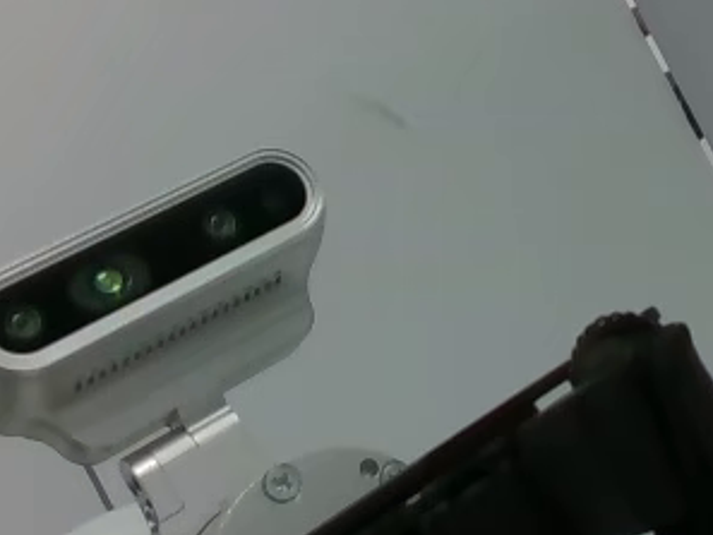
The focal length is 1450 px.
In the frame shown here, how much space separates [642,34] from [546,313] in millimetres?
193

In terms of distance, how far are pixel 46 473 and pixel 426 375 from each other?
22.5cm

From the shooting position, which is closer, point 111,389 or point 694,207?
point 111,389

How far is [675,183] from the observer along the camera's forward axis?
0.918 meters

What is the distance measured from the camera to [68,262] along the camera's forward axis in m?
0.322

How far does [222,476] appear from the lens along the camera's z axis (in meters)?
0.344

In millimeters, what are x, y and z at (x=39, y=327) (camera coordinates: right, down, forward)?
(-67, 13, 319)

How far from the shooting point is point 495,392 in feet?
2.917

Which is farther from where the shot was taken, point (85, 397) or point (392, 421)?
point (392, 421)

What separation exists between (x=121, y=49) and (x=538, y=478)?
2.165 feet

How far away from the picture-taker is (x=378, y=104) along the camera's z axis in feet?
2.944

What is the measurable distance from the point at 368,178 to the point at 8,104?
211mm

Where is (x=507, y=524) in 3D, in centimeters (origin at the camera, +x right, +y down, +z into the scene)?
(2.8, 4.7, 26.5)

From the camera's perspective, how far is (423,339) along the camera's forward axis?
886mm

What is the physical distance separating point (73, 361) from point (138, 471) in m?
0.036

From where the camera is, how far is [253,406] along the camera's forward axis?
34.20 inches

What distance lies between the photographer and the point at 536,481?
0.866 ft

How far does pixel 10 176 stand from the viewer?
0.864 m

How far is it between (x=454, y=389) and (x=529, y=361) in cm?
5.0

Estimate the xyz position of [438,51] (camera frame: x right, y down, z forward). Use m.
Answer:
(0.051, -0.135, 0.906)

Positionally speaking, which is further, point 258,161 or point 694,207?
point 694,207
